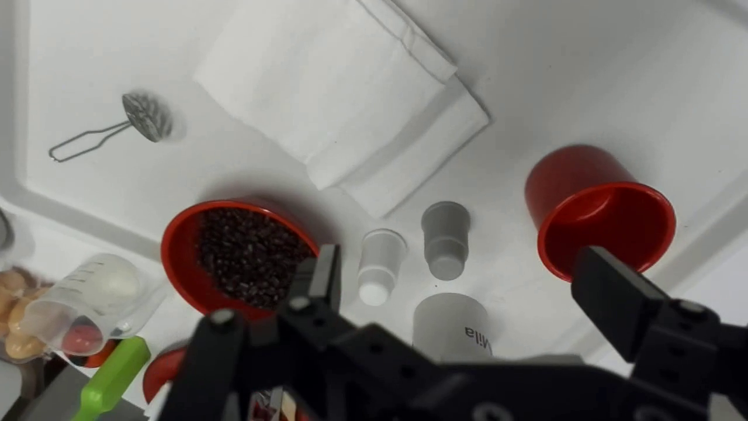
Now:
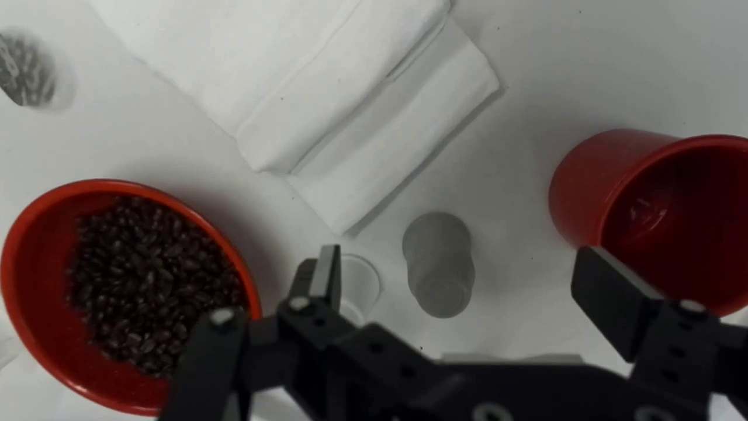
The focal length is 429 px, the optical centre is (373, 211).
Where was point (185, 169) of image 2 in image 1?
[267, 177]
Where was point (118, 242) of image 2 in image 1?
[226, 226]
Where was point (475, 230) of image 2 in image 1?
[472, 213]
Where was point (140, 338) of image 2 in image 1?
[247, 285]
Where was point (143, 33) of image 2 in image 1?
[238, 102]
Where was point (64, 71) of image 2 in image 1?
[178, 115]
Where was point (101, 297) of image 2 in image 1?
[219, 260]
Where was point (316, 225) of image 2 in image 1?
[360, 211]
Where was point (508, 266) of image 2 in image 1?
[496, 236]
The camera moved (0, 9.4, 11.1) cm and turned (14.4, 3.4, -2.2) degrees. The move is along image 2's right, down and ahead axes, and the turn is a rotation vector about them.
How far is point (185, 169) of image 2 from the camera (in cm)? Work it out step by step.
In image 1: (267, 177)
Lens distortion: small
With the camera's turn undone = (267, 177) rotated by (-14.4, -3.4, 2.2) degrees = (237, 281)
Shift in y = 281 - 169 = 112 px
Pixels from centre = 281 - 211 = 70 px
Depth = (focal length * move down - pixels from centre * move ahead) / shift = (429 * 9.4 - 70 * 11.1) / 112 = (4032.6 - 777) / 112 = 3255.6 / 112 = 29.1 cm
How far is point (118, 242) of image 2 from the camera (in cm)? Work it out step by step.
In image 1: (226, 226)
Lens distortion: small
With the camera's turn undone = (226, 226) rotated by (-14.4, -3.4, 2.2) degrees = (187, 332)
Shift in y = 332 - 242 = 90 px
Pixels from centre = 332 - 211 = 121 px
Depth = (focal length * move down - pixels from centre * move ahead) / shift = (429 * 9.4 - 121 * 11.1) / 90 = (4032.6 - 1343.1) / 90 = 2689.5 / 90 = 29.9 cm
